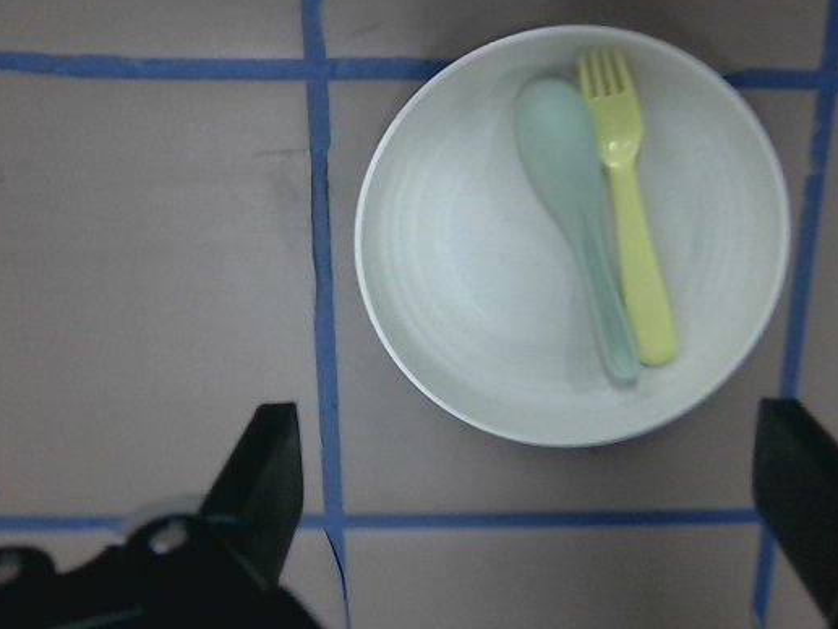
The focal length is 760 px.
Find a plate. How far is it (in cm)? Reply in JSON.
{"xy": [467, 273], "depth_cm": 36.9}
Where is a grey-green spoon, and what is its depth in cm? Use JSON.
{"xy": [558, 143], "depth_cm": 34.7}
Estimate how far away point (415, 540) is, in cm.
41.0
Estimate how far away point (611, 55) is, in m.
0.328
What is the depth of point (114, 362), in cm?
37.2
